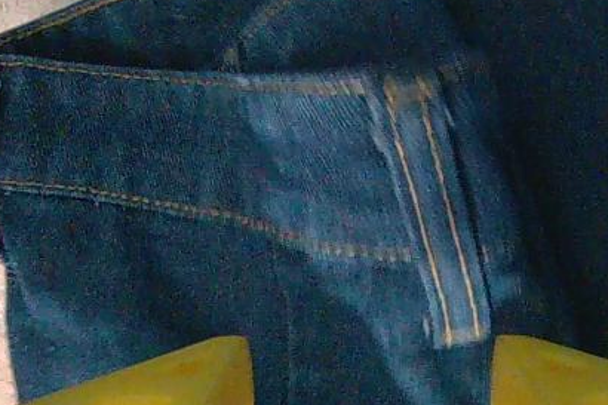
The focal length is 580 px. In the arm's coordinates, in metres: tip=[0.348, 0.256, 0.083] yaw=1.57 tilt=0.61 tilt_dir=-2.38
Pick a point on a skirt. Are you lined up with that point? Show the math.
Skirt: at (331, 159)
Going straight down, the gripper lands at: (431, 314)
Gap right in the image ~ -0.018 m
Gap up in the image ~ 0.033 m
Image right, in the arm's axes = (cos(yaw), sin(yaw)) = (cos(1.57), sin(1.57)) = (0.001, 1.000)
Image up, in the arm's axes = (-sin(yaw), cos(yaw)) = (-1.000, 0.001)
Move = gap right * image right + gap up * image up = -0.018 * (0.001, 1.000) + 0.033 * (-1.000, 0.001) = (-0.033, -0.018) m
Target = tip + move = (0.348, 0.256) + (-0.033, -0.018) = (0.315, 0.238) m
Distance to move = sqrt((-0.033)**2 + (-0.018)**2) = 0.038 m
Lined up (within 0.02 m)? 0.038 >= 0.02, so no
